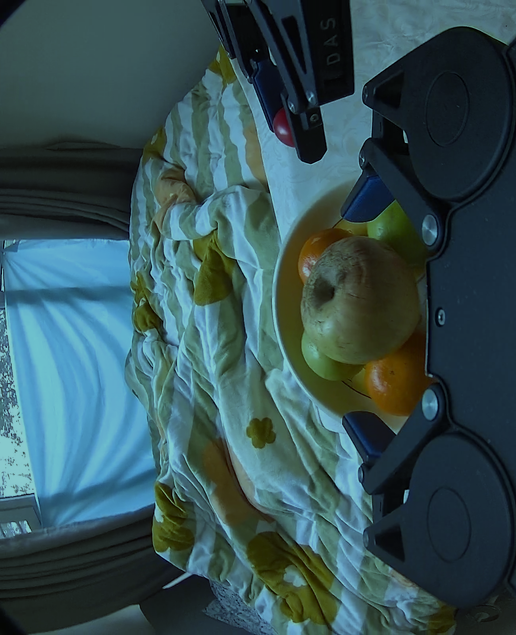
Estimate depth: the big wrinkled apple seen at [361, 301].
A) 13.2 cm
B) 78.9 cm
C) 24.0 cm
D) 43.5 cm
A)
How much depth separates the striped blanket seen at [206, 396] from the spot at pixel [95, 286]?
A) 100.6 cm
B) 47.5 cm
B)
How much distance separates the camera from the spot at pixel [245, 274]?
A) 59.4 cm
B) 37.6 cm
A)
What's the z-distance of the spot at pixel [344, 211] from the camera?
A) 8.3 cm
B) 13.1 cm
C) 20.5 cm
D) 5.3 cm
B)
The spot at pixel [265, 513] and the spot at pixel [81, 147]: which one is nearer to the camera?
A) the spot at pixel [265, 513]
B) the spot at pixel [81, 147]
A)
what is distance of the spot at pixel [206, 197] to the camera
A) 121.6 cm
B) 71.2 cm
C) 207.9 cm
B)
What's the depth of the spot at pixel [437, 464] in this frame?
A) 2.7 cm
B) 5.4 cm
B)
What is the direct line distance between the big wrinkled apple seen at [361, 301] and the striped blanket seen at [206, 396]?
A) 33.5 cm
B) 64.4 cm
B)
